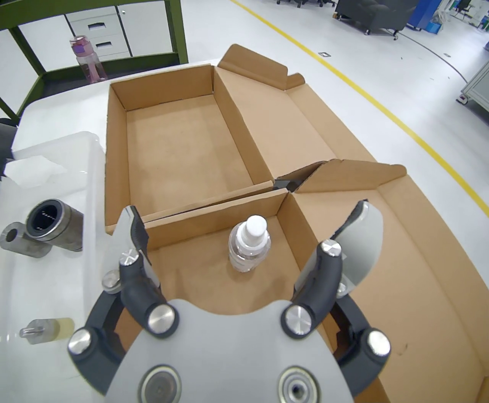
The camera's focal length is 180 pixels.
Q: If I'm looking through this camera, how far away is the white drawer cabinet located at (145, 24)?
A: Around 138.0 cm.
